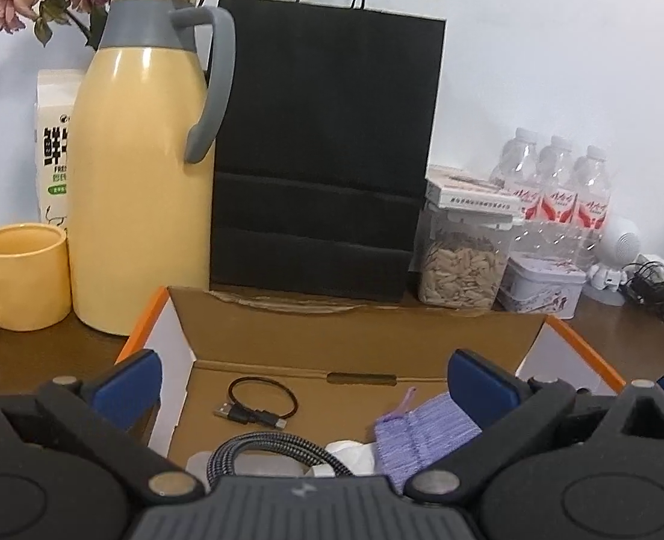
camera depth of the spot at pixel (531, 57) (metres) = 0.541
the spot at pixel (210, 185) ↔ the spot at pixel (330, 379) distance (metres) = 0.199
measured distance the spot at pixel (161, 438) to the spot at pixel (376, 417) (metres) = 0.159
